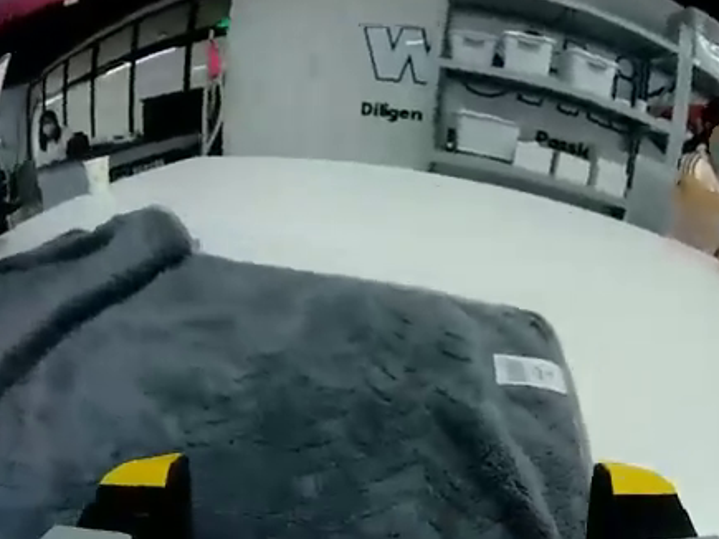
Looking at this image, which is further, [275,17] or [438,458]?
[275,17]

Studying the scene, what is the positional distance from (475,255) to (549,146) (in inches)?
93.01

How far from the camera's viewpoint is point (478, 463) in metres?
0.146

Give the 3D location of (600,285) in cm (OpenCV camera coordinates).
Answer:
(30.6, 1.3, 37.0)

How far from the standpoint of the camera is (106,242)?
33.8cm

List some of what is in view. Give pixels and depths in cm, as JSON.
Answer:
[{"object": "towel", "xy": [309, 391], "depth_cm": 19.2}]

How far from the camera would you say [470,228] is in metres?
0.499

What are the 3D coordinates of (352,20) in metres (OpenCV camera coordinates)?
(-0.079, -1.912, 2.182)

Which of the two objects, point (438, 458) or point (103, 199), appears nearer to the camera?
point (438, 458)

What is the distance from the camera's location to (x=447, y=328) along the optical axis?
0.823ft

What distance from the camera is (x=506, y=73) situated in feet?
5.196

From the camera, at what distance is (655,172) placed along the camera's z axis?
1.023m

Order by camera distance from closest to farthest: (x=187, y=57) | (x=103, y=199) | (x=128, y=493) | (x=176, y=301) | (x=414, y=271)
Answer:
1. (x=128, y=493)
2. (x=176, y=301)
3. (x=414, y=271)
4. (x=103, y=199)
5. (x=187, y=57)

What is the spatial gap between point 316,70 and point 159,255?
2573 mm

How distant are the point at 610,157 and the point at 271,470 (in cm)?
257.2

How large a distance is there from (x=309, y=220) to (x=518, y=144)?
186.9 centimetres

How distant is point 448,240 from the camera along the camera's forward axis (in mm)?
447

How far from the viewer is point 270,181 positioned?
71.3cm
